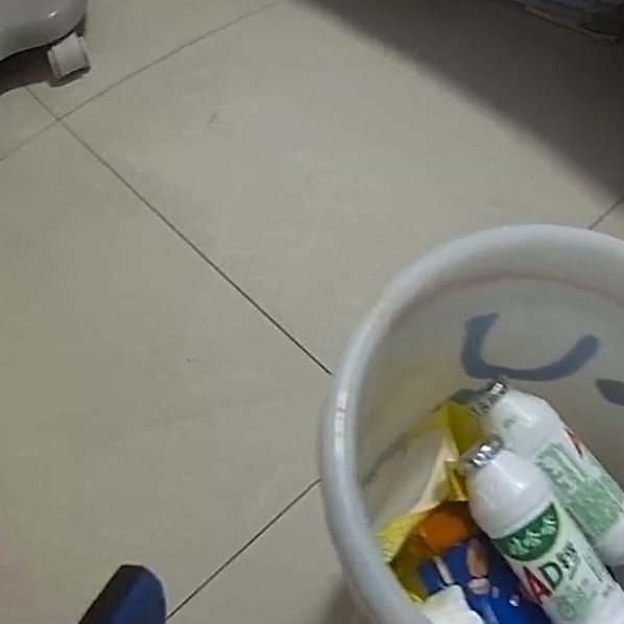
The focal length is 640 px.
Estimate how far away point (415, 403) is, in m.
0.32
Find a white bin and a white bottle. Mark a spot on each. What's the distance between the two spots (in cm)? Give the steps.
White bin: at (591, 322), depth ≈ 28.6 cm
White bottle: at (532, 530), depth ≈ 27.3 cm
Offset in the image plane ≈ 9.7 cm
Depth offset = 28.6 − 27.3 = 1.3 cm
Distance = √(offset in the image plane² + depth offset²) = √(9.7² + 1.3²) = 9.8 cm
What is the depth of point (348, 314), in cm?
58.5
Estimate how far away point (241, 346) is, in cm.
56.1
